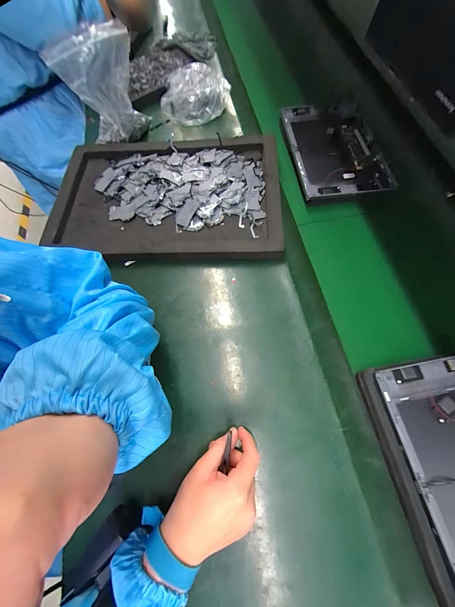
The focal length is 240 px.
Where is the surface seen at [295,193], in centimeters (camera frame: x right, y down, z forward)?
(12.7, -20.3, 45.3)

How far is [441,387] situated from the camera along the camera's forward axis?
31.2 centimetres

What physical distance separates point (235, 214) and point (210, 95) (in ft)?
0.922

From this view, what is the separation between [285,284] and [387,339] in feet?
0.590

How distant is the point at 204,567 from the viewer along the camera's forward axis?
268 mm

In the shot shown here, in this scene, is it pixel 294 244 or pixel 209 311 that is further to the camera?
pixel 294 244

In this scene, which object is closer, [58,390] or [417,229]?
[58,390]

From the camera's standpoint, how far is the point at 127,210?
44.2 cm

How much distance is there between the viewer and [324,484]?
286 millimetres

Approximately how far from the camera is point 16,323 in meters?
0.218

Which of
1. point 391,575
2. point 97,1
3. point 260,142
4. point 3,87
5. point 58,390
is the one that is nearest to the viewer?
point 58,390

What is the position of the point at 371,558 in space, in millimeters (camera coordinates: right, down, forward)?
(154, 273, 262)

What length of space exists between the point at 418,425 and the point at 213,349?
10.81 inches

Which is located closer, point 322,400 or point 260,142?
point 322,400

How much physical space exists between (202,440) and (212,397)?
5.3 cm

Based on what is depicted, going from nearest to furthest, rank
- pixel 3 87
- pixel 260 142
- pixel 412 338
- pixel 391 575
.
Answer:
pixel 391 575 < pixel 412 338 < pixel 260 142 < pixel 3 87

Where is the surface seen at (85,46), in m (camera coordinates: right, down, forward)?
(-0.231, -0.416, 0.396)

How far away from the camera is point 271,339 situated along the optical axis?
0.355 meters

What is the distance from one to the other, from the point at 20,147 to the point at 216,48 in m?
0.623

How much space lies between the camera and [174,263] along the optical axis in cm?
40.9

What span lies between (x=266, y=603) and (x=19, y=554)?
325 mm

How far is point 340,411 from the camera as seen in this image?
1.039 ft

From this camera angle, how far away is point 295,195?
17.86 inches
